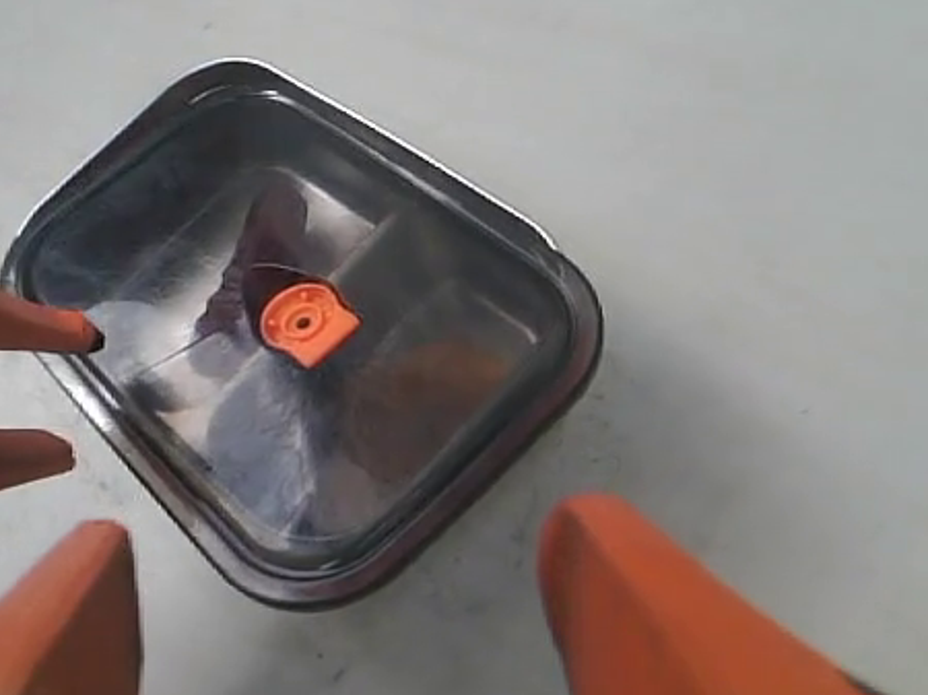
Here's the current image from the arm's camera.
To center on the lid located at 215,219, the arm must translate left.
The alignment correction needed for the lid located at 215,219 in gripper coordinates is 0.061 meters left and 0.057 meters down.
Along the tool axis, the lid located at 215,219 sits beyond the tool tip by 0.385 meters.
